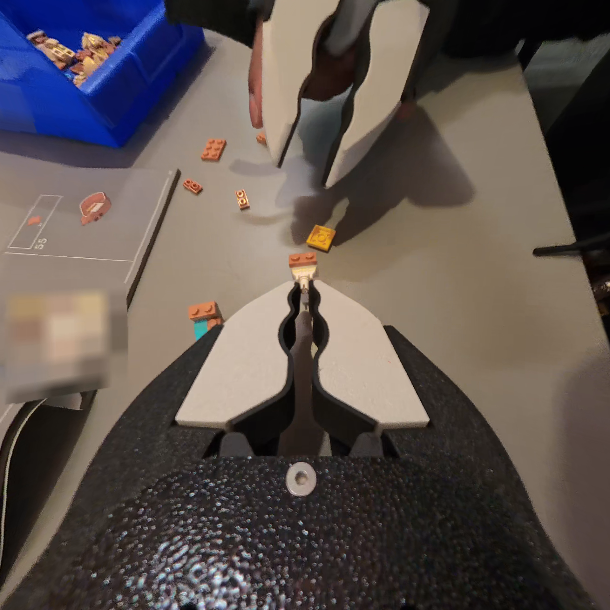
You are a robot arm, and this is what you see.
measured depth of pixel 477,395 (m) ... 0.14
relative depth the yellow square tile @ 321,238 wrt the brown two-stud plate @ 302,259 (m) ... 0.04
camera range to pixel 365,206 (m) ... 0.19
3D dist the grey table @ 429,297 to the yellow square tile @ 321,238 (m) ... 0.08
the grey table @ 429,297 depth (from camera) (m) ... 0.16
